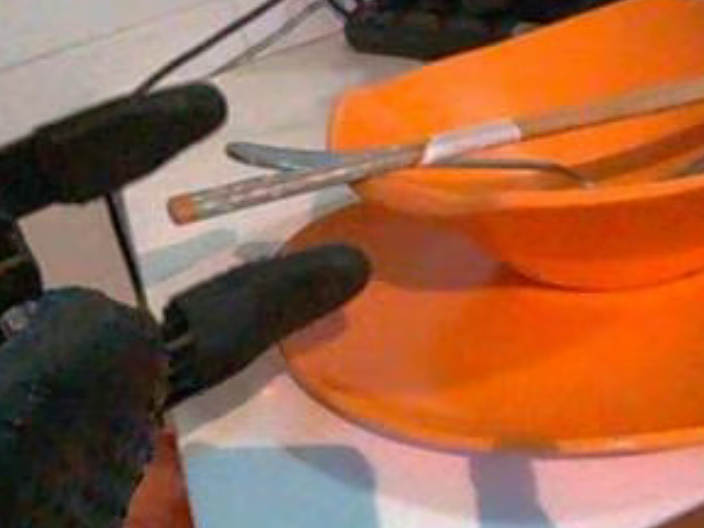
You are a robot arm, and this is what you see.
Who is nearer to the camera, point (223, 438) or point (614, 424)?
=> point (614, 424)
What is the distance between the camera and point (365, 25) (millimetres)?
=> 683 mm
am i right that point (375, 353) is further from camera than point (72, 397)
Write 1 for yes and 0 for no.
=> 1
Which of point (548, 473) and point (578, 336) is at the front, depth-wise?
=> point (548, 473)
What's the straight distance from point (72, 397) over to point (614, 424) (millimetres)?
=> 188 mm
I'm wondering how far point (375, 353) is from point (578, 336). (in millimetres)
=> 65 mm
